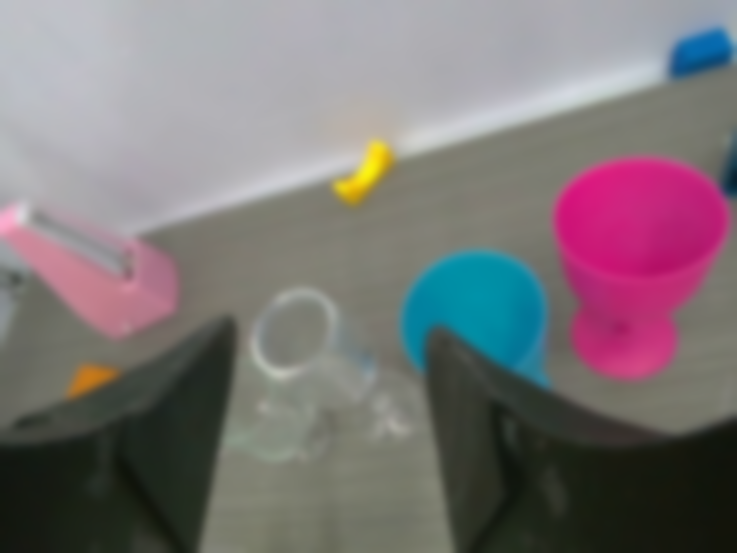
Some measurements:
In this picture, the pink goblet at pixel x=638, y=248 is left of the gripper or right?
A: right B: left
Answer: A: right
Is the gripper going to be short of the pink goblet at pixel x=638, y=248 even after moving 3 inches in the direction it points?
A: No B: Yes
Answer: B: Yes
